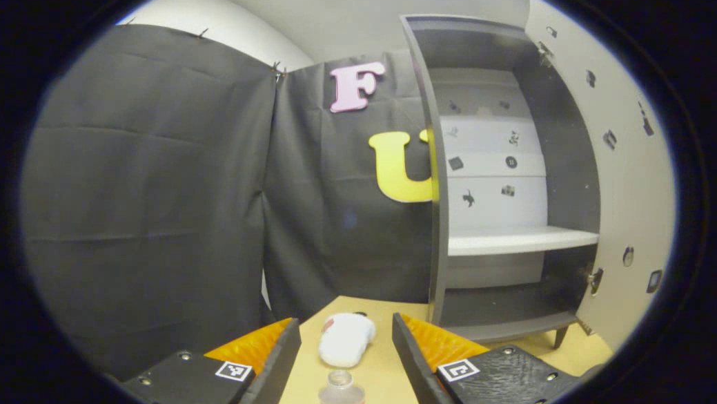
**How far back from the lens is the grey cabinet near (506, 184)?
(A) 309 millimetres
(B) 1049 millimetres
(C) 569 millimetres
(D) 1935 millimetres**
C

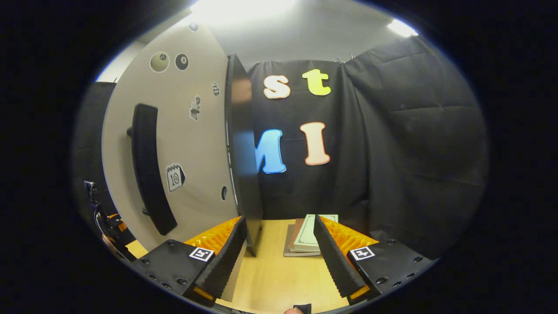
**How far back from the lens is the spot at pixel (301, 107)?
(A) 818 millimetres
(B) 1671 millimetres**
A

